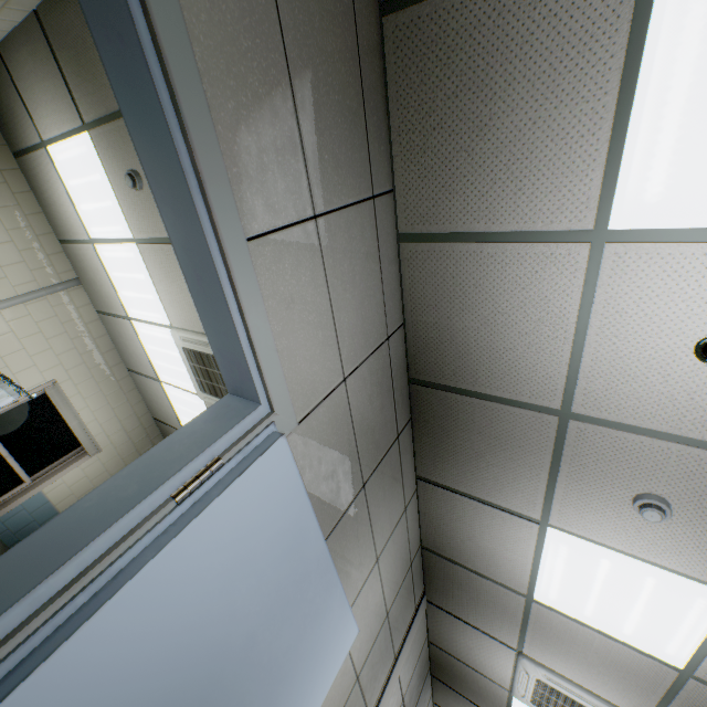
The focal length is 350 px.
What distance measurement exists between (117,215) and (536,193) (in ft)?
12.7

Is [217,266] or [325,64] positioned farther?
[325,64]

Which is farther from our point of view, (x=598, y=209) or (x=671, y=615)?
(x=671, y=615)

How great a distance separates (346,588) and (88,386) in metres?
5.03

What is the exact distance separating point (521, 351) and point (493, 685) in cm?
449

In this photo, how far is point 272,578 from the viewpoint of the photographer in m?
1.39

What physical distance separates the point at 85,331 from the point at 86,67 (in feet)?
11.6

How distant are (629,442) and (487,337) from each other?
3.04 ft

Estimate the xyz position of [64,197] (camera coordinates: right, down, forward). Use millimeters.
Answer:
(-3285, -1777, 4020)

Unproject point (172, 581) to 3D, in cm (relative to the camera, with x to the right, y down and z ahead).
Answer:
(-53, 67, 104)

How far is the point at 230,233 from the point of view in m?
1.11

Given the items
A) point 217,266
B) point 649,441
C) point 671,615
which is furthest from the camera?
point 671,615

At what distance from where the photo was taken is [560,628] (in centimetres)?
297

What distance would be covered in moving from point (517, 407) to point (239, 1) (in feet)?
7.35

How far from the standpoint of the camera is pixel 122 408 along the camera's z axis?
5.73 meters

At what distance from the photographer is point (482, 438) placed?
2445mm

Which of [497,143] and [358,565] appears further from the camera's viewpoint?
[358,565]

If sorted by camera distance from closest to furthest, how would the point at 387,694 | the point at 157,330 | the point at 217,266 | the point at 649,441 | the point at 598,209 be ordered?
1. the point at 217,266
2. the point at 598,209
3. the point at 649,441
4. the point at 387,694
5. the point at 157,330

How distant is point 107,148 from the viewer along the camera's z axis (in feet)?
10.3

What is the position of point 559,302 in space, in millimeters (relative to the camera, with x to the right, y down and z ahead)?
(1029, -257, 1766)

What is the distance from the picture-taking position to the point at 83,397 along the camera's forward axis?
5.25 m

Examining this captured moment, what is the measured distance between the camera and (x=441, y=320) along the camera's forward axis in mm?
2176

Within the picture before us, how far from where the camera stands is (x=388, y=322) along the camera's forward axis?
7.12ft
